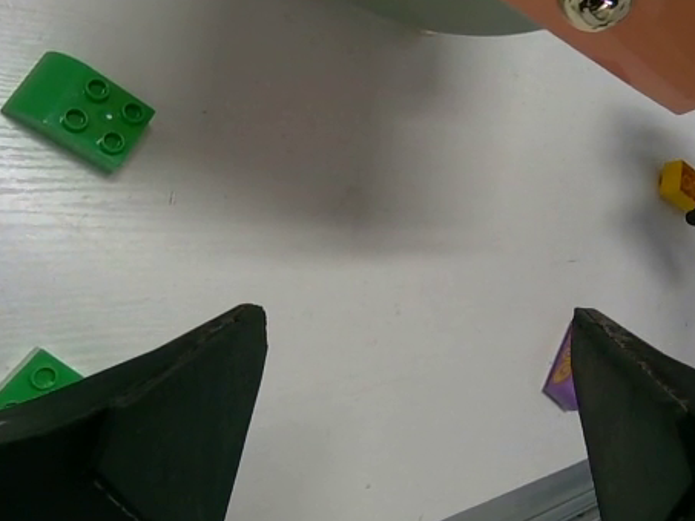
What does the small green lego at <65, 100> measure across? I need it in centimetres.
About 3.3 cm.
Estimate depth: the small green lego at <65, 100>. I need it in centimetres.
24.6 cm or so.
